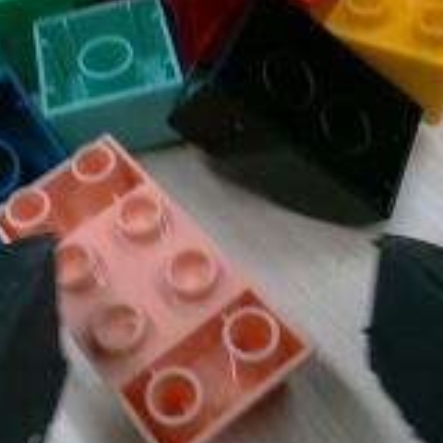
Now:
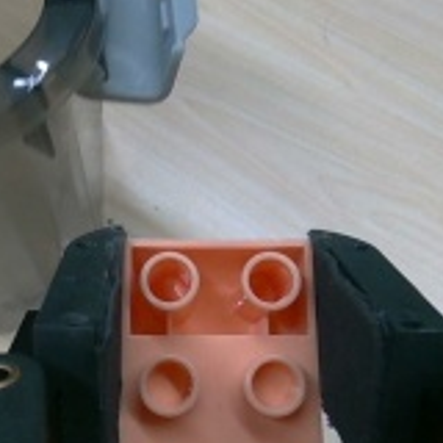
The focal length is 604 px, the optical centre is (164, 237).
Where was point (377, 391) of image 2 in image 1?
on the gripper
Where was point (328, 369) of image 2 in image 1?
on the gripper
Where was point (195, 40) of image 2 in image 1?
out of view
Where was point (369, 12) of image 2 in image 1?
out of view
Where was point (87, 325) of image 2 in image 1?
on the gripper
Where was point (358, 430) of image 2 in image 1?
on the gripper
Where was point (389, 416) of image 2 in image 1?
on the gripper
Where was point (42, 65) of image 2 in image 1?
out of view
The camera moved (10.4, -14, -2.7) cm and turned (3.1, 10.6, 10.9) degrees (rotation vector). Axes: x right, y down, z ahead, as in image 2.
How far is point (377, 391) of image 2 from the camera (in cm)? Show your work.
In image 1: it moves with the camera, so can't triangulate
Estimated depth ≈ 7.3 cm
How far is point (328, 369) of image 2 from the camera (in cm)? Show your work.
In image 1: it moves with the camera, so can't triangulate
Estimated depth ≈ 9.0 cm
